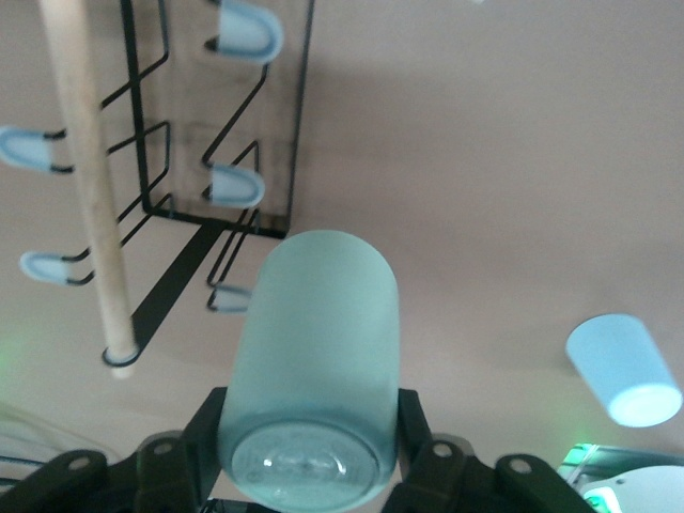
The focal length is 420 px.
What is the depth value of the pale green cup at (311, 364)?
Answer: Around 0.12 meters
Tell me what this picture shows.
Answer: A black gripper is around a frosted pale green cup above a light surface, with a black wire rack with pale blue tips and a wooden pole on the left and another pale blue cup on the right.
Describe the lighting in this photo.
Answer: The lighting is soft and a little dim, with a green glow near the lower right corner.
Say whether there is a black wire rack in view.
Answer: Yes, a black wire rack is in the upper left of the photo.
